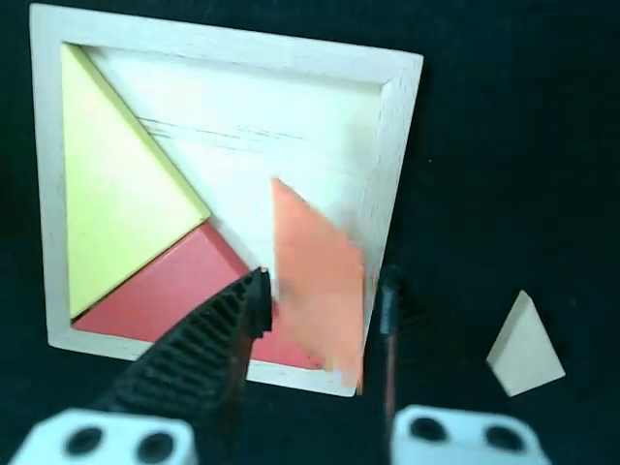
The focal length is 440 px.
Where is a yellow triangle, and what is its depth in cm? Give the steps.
Location: (132, 205)
Endpoints: (66, 181), (181, 177)
Size in the image = √((181 − 66)² + (181 − 177)²) = 115 px
True size ≈ 3.9 cm
Distance from the camera = focal length × true size / size in the image = 440 × 3.9 / 115 = 14.9 cm
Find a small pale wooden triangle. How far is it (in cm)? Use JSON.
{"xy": [524, 362], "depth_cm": 15.2}
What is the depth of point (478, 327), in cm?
15.9
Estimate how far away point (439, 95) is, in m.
0.137
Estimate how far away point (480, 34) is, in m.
0.132
